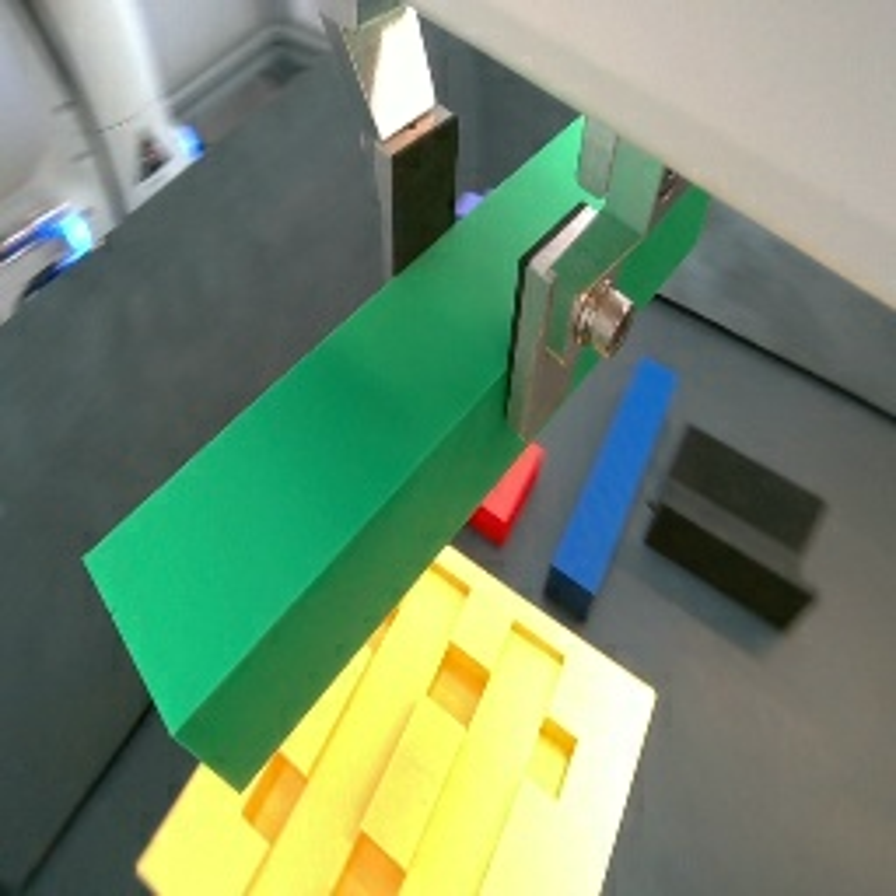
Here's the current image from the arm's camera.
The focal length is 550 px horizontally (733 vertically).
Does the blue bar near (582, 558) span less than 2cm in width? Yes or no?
No.

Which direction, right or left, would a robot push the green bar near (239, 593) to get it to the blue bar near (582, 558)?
right

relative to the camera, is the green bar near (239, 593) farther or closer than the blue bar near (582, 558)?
closer

